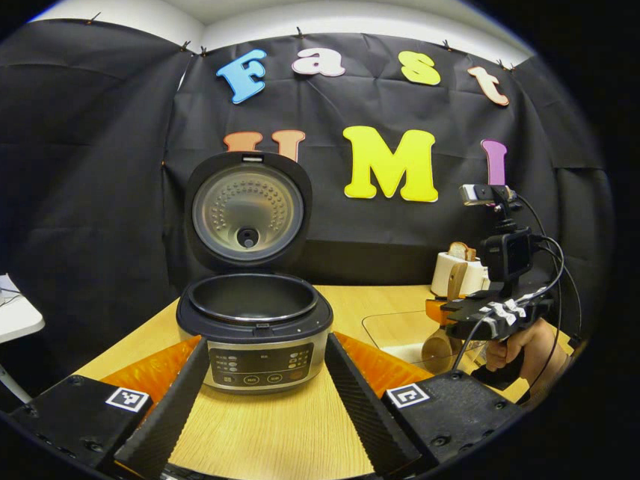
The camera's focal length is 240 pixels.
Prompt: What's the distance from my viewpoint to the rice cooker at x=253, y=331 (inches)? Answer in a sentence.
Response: The z-distance from the camera to the rice cooker at x=253, y=331 is 9.0 inches.

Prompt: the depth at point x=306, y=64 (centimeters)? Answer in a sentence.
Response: Measured from the camera, point x=306, y=64 is 73.0 centimeters away.

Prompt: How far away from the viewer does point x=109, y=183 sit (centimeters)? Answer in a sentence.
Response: The distance from the camera to point x=109, y=183 is 55.6 centimeters.

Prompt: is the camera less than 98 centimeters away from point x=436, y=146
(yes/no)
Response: Yes.

